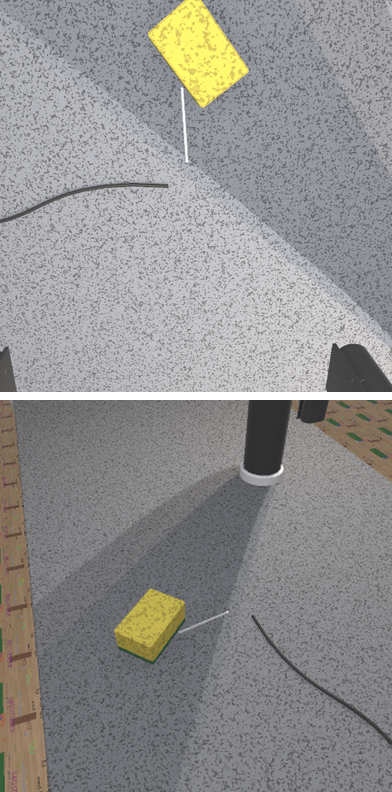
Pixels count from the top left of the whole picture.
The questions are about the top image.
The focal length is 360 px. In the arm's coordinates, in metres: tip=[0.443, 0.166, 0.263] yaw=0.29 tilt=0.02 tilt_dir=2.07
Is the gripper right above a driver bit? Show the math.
Driver bit: at (184, 124)
Spot straight below the gripper: (168, 171)
Error right in the image: about 0.018 m
Error up in the image: about 0.052 m
Image right, in the arm's axes = (cos(yaw), sin(yaw)) = (cos(0.29), sin(0.29)) = (0.958, 0.286)
Image up, in the arm's axes = (-sin(yaw), cos(yaw)) = (-0.286, 0.958)
Move = error right * image right + error up * image up = 0.018 * (0.958, 0.286) + 0.052 * (-0.286, 0.958) = (0.002, 0.055) m
Goal = tip + move = (0.443, 0.166) + (0.002, 0.055) = (0.445, 0.221) m
Length of the move = sqrt(0.002^2 + 0.055^2) = 0.055 m
Lined up (within 0.02 m)? 0.055 >= 0.02, so no
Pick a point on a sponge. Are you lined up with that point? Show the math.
Sponge: at (197, 52)
Spot straight below the gripper: (168, 171)
Error right in the image: about 0.028 m
Error up in the image: about 0.123 m
Image right, in the arm's axes = (cos(yaw), sin(yaw)) = (cos(0.29), sin(0.29)) = (0.958, 0.286)
Image up, in the arm's axes = (-sin(yaw), cos(yaw)) = (-0.286, 0.958)
Move = error right * image right + error up * image up = 0.028 * (0.958, 0.286) + 0.123 * (-0.286, 0.958) = (-0.008, 0.126) m
Goal = tip + move = (0.443, 0.166) + (-0.008, 0.126) = (0.435, 0.292) m
Length of the move = sqrt((-0.008)^2 + 0.126^2) = 0.126 m
Lined up (within 0.02 m)? 0.126 >= 0.02, so no
